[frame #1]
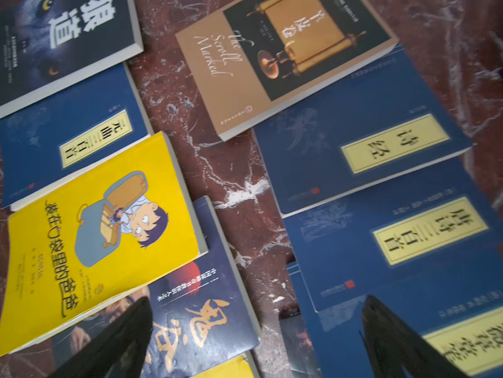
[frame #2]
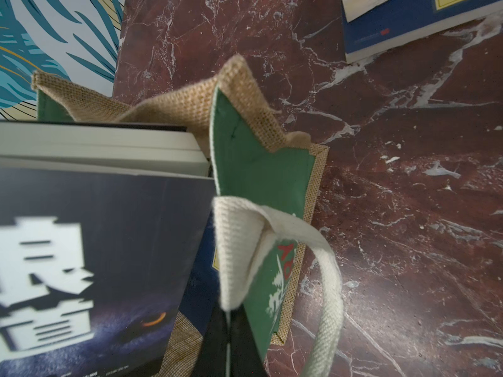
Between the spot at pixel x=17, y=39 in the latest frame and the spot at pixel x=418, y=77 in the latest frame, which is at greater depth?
spot at pixel x=17, y=39 in the latest frame
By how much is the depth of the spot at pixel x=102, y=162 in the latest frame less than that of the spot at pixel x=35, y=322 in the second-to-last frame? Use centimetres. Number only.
13.6
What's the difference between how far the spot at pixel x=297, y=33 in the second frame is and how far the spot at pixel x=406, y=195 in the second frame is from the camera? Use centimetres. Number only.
5.4
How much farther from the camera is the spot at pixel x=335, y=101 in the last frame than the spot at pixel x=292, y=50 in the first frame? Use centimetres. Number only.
4.4
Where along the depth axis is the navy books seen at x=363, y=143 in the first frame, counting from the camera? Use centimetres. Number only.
21.1
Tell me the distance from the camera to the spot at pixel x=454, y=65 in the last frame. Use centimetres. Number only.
23.0
